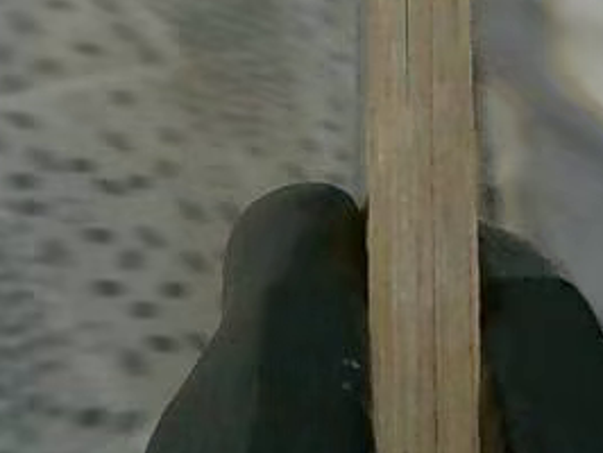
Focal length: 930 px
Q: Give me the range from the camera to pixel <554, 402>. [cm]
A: 6 cm from the camera.
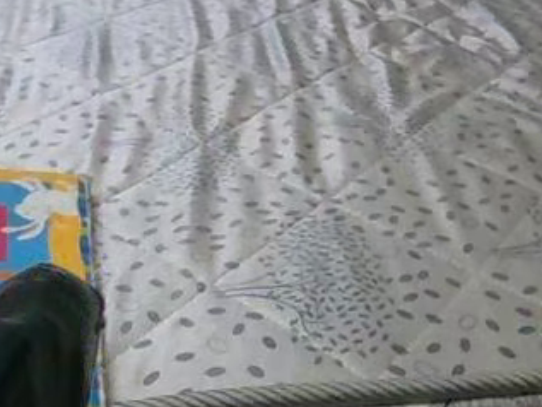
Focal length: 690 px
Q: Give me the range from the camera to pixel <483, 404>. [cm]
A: 32 cm from the camera.
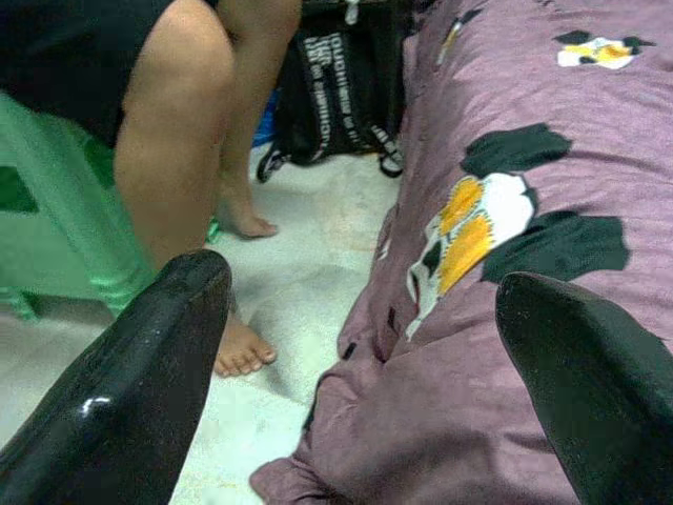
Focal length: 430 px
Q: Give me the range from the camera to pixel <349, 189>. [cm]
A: 112 cm from the camera.
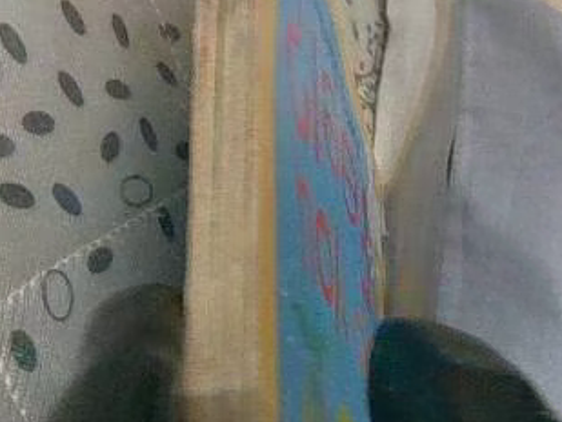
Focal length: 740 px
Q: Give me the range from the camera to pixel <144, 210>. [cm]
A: 16 cm from the camera.
